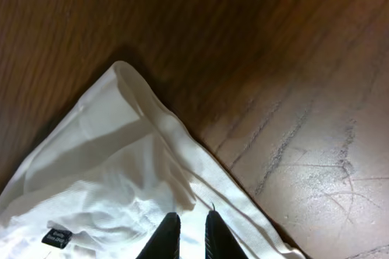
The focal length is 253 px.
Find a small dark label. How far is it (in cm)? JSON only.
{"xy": [57, 235], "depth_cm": 16.2}
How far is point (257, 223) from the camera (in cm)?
13.4
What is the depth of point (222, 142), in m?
0.123
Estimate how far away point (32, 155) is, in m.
0.151
